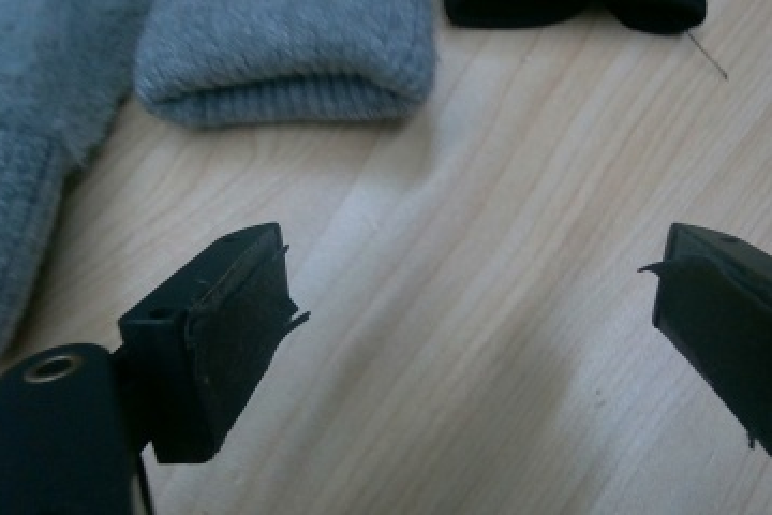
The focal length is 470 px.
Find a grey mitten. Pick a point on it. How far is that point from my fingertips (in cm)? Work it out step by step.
Where the fingertips would meet: at (481, 266), depth ≈ 11.2 cm
Grey mitten: at (251, 61), depth ≈ 12.1 cm
Forward = object depth - fingertip depth = 12.1 - 11.2 = 0.9 cm
Right of the fingertips ≈ -5.9 cm
Down from the fingertips ≈ -5.3 cm
Total distance = √(forward² + right² + down²) = √(0.9² + (-5.9)² + (-5.3)²) = 8.0 cm
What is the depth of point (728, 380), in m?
0.079
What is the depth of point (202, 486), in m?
0.114
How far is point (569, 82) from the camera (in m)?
0.159
